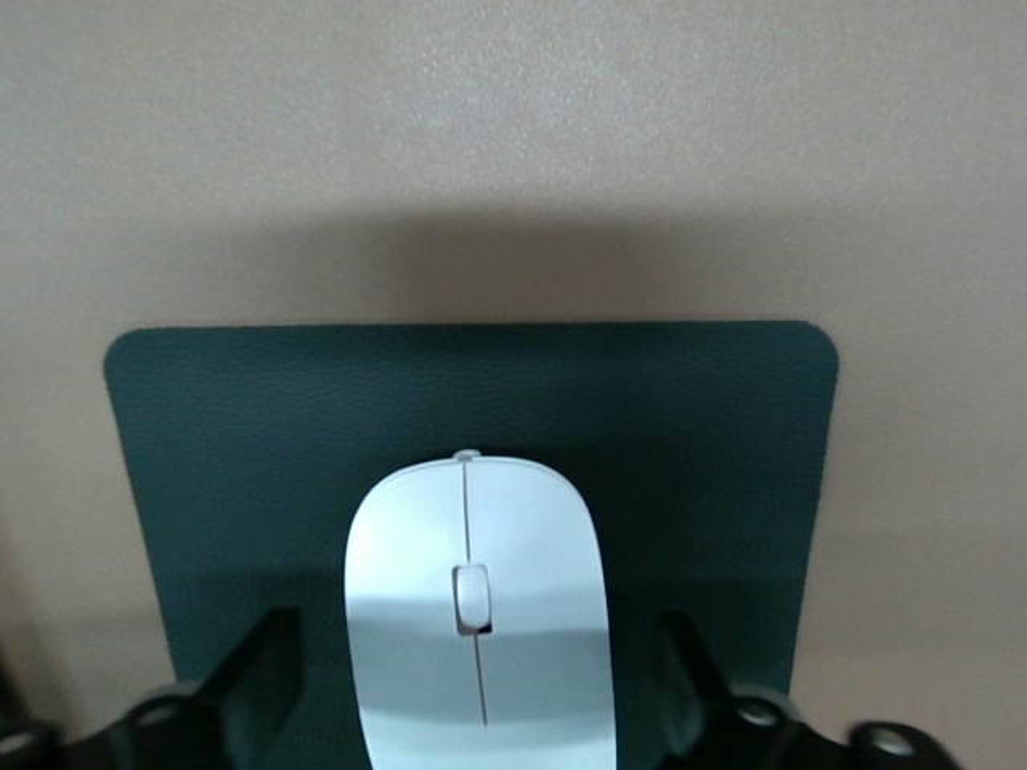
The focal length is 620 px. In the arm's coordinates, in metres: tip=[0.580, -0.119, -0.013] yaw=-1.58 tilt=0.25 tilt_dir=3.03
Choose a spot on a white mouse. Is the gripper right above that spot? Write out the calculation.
White mouse: pixel (477, 616)
Spot straight below the gripper: (479, 627)
Gap right in the image ≈ 0.002 m
Gap up in the image ≈ 0.023 m
Image right, in the arm's axes = (cos(yaw), sin(yaw)) = (cos(-1.58), sin(-1.58)) = (-0.009, -1.000)
Image up, in the arm's axes = (-sin(yaw), cos(yaw)) = (1.000, -0.009)
Move = gap right × image right + gap up × image up = 0.002 × (-0.009, -1.000) + 0.023 × (1.000, -0.009) = (0.023, -0.002) m
Target = tip + move = (0.580, -0.119) + (0.023, -0.002) = (0.603, -0.121) m
Length of the move = √(0.023² + (-0.002)²) = 0.023 m
Lined up (within 0.02 m)? 0.023 ≥ 0.02, so no
